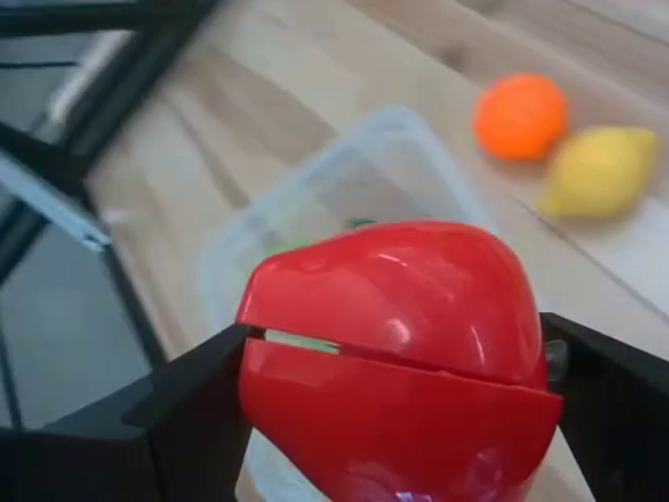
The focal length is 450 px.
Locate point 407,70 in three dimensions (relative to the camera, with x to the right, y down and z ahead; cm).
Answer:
(5.6, -13.7, 34.2)

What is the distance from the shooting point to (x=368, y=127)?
259 millimetres

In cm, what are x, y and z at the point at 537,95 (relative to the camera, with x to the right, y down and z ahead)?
(11.4, -8.7, 24.9)

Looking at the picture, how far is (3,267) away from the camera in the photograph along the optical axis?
1.813 ft

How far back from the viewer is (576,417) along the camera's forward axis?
86 millimetres

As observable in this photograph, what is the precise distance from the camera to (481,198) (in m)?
0.284

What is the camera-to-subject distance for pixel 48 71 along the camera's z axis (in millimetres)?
599

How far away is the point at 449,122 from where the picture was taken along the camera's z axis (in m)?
0.312

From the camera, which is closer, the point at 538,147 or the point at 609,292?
the point at 609,292

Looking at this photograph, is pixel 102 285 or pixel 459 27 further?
pixel 102 285

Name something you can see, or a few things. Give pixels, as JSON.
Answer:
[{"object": "tub", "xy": [326, 195]}]

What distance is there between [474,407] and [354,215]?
0.265 m

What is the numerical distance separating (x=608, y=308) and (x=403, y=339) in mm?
206

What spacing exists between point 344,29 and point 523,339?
14.73 inches

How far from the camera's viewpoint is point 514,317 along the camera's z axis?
0.250 ft

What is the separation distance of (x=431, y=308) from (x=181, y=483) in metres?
0.047

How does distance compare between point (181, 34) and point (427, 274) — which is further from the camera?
point (181, 34)

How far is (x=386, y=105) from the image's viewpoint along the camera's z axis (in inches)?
13.52
